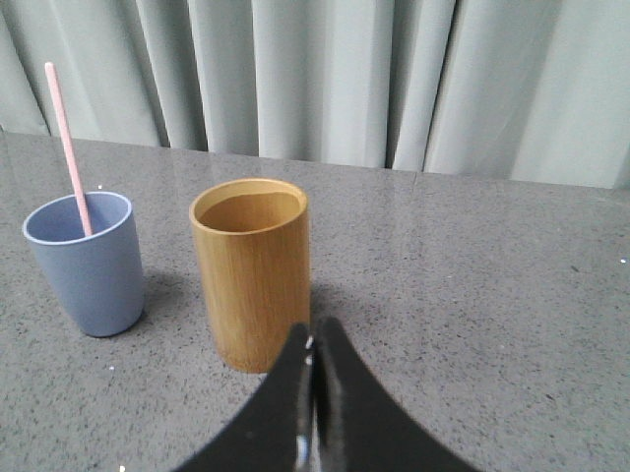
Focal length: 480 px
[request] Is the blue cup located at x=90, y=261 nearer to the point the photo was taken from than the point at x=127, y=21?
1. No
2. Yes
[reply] 2.
